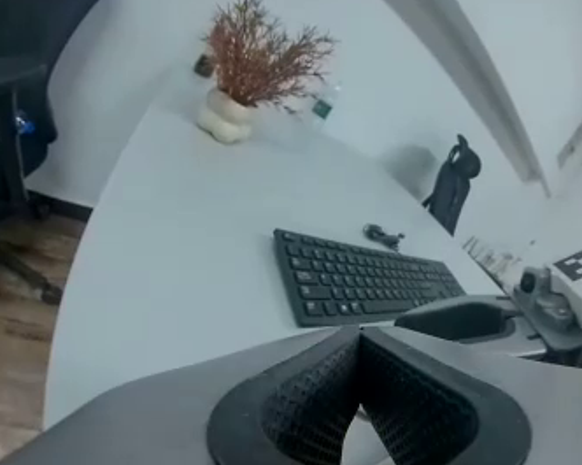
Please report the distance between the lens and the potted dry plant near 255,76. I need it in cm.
I'd say 41.5 cm.
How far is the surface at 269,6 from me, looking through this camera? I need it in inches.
Looks like 26.6 in.
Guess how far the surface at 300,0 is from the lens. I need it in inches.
Somewhere near 26.6 in.
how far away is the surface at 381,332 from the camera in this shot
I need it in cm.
10.4 cm.
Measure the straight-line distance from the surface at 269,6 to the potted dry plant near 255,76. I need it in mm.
Somewhere around 511 mm.
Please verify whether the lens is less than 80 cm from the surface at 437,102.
no
